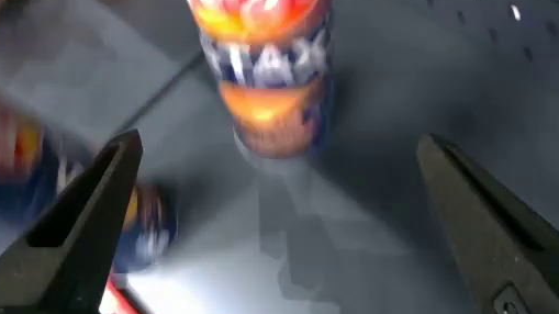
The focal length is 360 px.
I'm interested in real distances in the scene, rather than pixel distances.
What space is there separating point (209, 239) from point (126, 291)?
0.061 meters

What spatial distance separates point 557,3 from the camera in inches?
8.79

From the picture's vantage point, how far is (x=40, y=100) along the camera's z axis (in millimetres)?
276

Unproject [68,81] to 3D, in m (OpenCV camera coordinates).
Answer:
(-0.172, -0.061, 0.281)

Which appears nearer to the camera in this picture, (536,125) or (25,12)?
(536,125)

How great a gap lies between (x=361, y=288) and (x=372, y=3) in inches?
8.30

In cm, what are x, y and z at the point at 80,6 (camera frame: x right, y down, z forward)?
(-17.8, -13.5, 30.9)

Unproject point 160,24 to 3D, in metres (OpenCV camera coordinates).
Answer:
(-0.100, -0.111, 0.296)

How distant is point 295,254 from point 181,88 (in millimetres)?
149

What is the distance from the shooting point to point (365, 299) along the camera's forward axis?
21.7 cm

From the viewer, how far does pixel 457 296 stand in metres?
0.217

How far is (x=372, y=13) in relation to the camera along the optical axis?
285mm

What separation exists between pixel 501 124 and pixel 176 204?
22.4 centimetres

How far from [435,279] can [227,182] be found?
14.0 cm

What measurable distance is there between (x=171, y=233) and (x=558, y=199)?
0.241 meters

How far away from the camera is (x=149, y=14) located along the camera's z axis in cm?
30.0

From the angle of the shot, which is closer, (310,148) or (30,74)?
(310,148)

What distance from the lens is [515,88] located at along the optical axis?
10.26 inches

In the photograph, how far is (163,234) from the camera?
0.227 meters

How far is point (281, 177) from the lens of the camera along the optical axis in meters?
0.244

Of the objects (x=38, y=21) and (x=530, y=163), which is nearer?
(x=530, y=163)
